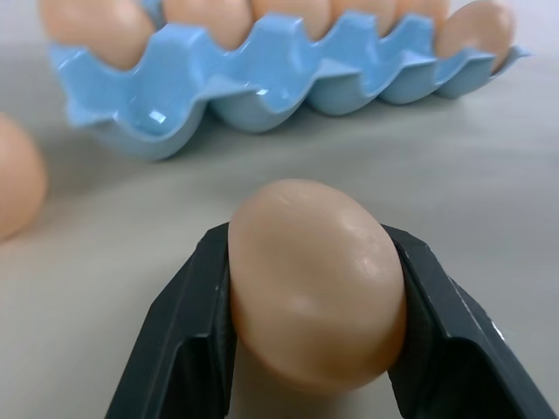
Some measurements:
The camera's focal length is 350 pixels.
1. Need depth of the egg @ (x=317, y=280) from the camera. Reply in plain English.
The distance between the camera and the egg @ (x=317, y=280) comes out to 66 millimetres.
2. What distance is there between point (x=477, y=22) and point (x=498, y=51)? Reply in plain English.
The distance separating point (x=477, y=22) and point (x=498, y=51) is roughly 21 millimetres.
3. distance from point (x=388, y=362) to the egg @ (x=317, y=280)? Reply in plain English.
The estimated distance from the egg @ (x=317, y=280) to point (x=388, y=362) is 21 millimetres.
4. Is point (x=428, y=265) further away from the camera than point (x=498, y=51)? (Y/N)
N
